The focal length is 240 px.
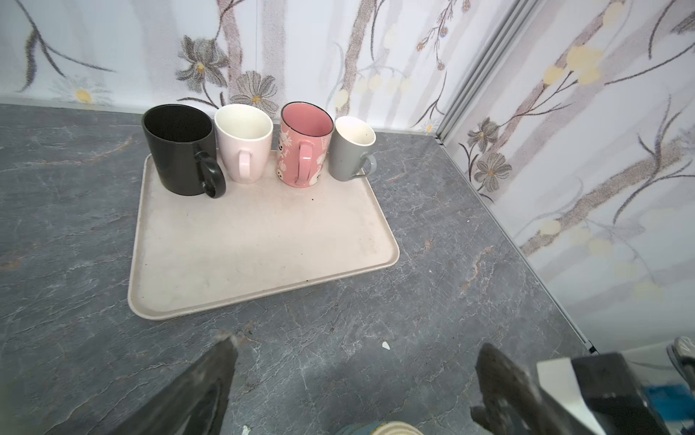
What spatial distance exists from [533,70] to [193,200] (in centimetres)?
79.1

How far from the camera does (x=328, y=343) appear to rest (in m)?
0.328

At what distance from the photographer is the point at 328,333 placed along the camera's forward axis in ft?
1.100

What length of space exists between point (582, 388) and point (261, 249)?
1.180ft

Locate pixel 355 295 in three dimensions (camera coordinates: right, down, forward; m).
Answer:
(0.000, 0.118, 0.380)

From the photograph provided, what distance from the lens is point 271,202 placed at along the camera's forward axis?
0.424 metres

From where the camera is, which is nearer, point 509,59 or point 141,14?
point 141,14

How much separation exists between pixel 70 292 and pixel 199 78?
39.2cm

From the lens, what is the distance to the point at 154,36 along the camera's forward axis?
1.351 ft

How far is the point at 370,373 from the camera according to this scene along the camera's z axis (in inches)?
12.76

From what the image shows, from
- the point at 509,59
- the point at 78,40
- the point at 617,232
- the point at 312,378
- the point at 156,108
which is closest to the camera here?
the point at 312,378

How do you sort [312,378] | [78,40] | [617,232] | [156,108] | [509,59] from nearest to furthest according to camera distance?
[312,378] → [156,108] → [78,40] → [617,232] → [509,59]

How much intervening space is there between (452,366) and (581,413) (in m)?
0.262

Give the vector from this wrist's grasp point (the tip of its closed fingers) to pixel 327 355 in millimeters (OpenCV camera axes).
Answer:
(-36, 122, 225)

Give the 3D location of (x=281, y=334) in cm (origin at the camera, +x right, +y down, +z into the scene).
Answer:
(-9.6, 14.6, 31.5)

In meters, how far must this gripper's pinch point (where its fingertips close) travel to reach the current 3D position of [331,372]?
0.257

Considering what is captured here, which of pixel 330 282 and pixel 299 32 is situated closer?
pixel 330 282

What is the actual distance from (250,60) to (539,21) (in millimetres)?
675

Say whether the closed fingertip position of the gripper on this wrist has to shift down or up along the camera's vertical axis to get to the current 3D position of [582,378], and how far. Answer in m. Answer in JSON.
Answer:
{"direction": "down", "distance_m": 0.039}

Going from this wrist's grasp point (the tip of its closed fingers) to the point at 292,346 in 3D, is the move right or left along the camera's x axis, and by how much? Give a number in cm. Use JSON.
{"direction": "left", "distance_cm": 8.0}

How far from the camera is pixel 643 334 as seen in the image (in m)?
0.480

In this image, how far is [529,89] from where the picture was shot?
61.1 cm

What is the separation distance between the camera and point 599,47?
1.622 ft

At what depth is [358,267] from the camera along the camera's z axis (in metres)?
0.408

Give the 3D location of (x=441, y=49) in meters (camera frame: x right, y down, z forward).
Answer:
(0.224, -0.403, 0.632)

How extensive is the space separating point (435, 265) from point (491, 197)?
1.258 feet

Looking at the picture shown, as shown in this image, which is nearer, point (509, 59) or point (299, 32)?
point (299, 32)
